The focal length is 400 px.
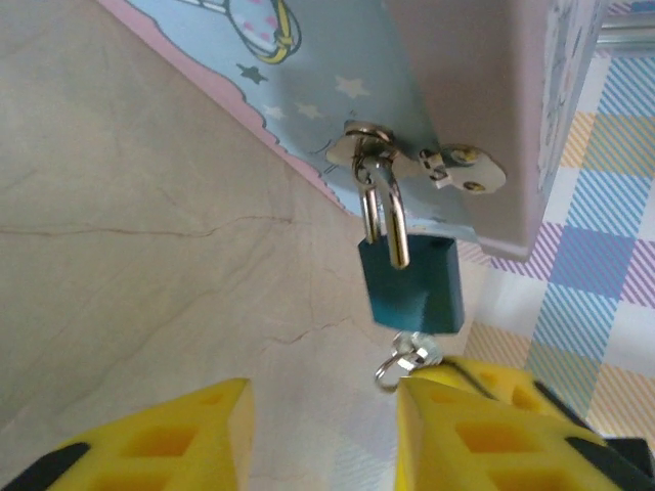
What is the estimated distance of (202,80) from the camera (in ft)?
0.310

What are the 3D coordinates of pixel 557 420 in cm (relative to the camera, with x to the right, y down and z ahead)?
(4.0, 3.0, 6.8)

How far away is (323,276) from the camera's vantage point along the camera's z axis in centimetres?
17.4

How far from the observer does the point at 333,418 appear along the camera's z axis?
0.222m

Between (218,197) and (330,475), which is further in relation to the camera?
(330,475)

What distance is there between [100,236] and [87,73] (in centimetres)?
3.3

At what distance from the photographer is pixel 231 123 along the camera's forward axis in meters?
0.111

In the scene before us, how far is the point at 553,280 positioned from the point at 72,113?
2.120ft

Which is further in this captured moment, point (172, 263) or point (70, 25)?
point (172, 263)

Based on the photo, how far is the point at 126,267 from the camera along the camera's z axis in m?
0.094

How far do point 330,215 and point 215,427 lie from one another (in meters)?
0.110

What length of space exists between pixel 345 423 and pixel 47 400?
7.28 inches

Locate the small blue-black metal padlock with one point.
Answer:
(412, 287)

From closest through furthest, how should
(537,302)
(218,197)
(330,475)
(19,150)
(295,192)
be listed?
(19,150) < (218,197) < (295,192) < (330,475) < (537,302)

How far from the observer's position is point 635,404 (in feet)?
1.700

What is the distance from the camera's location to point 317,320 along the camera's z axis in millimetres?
179

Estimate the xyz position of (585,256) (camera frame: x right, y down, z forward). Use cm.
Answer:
(38.1, 1.4, 57.4)

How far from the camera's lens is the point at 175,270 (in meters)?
0.107
